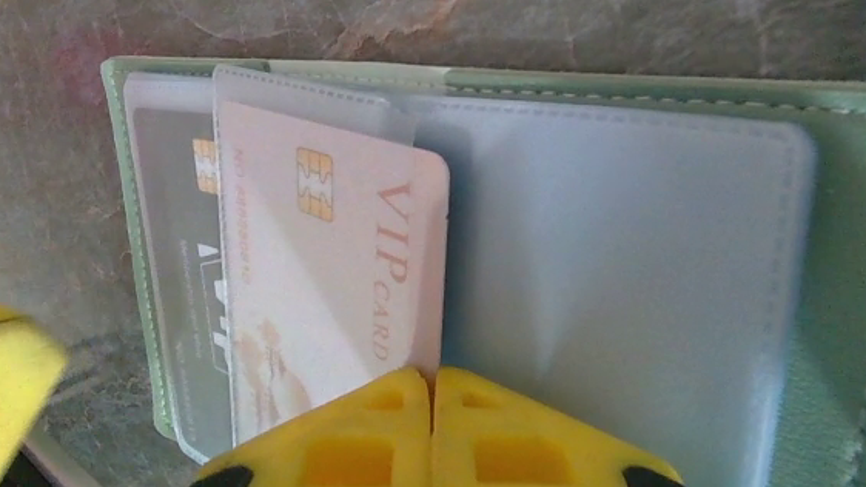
Counting only the direction the gripper points, the whitish card located at column 344, row 272 is ahead of the jaw tips by 1.2 cm.
The gripper is lined up with the whitish card located at column 344, row 272 once it moves 1.5 cm left and 1.5 cm up.
Relative to the end effector, the grey card located at column 168, row 256 falls on the left.
In this image, the depth of the grey card located at column 168, row 256 is roughly 13.9 cm.
